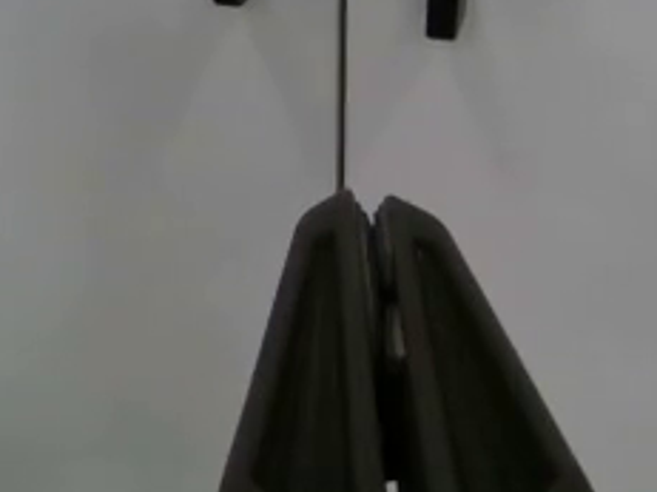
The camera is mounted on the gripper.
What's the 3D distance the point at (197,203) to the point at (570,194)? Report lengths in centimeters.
16.9
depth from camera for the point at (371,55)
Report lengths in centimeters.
36.7
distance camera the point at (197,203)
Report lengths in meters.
0.435
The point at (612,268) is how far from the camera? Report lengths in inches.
15.8
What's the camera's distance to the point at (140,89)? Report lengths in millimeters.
403
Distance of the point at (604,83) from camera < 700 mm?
yes
